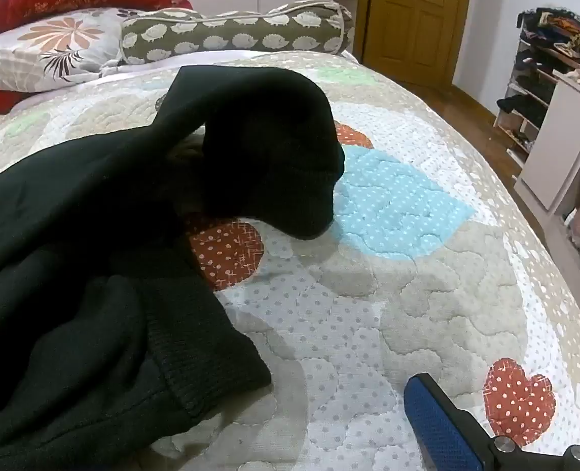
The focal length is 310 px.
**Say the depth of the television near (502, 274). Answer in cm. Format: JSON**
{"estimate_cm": null}

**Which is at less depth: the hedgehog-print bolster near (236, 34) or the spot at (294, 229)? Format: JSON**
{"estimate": "spot at (294, 229)"}

